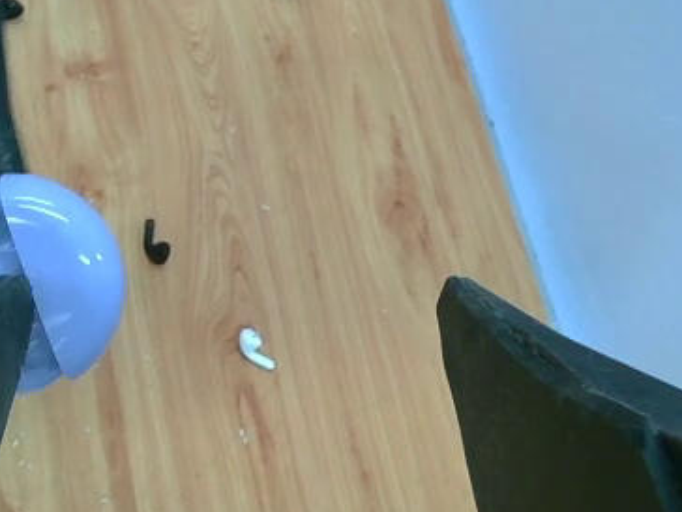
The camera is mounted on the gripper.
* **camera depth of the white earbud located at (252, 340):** 0.485 meters.
